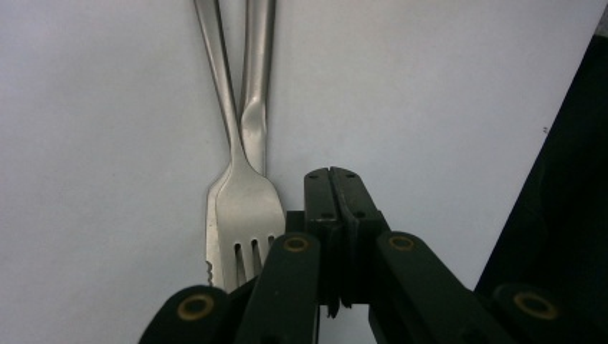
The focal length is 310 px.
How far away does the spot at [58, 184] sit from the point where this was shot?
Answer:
10.9 cm
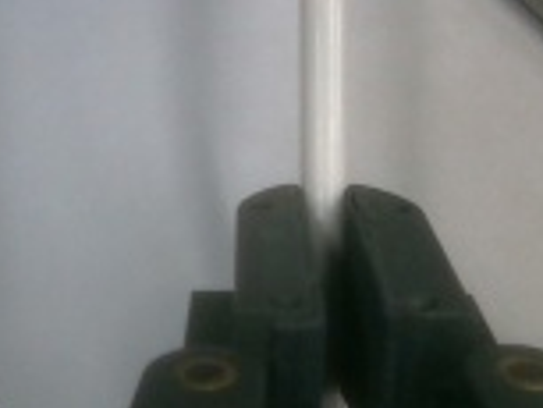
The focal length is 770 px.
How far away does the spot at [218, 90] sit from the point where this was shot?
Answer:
14.8 cm
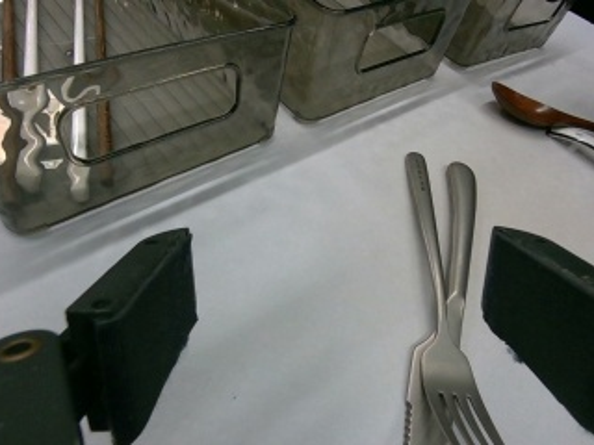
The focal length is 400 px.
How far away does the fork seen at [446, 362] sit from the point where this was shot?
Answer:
17.9 cm
